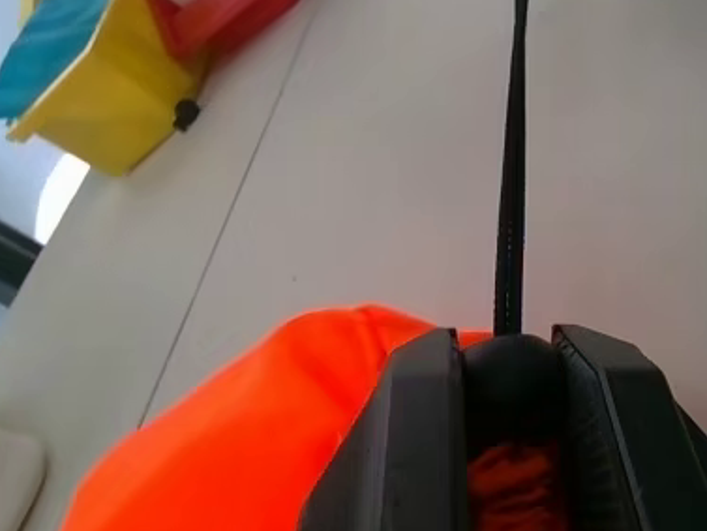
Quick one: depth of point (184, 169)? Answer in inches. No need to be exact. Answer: 18
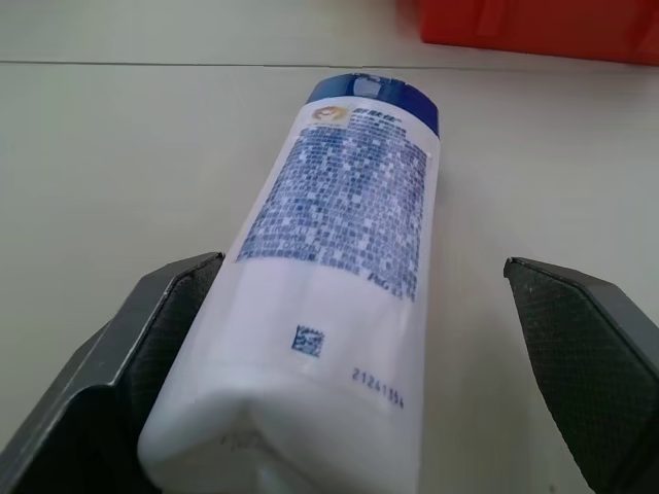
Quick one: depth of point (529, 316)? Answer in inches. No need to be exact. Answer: 3
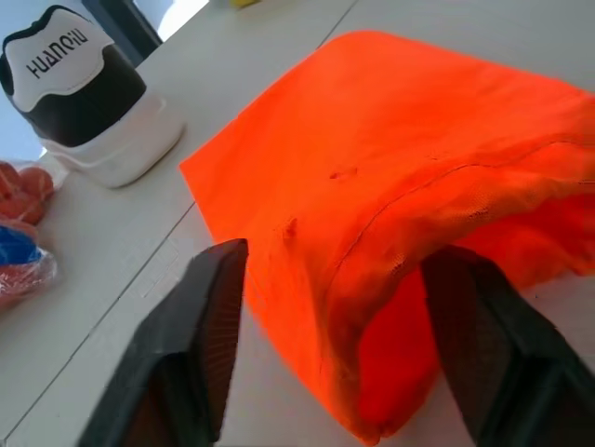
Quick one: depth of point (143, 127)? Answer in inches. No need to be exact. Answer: 11
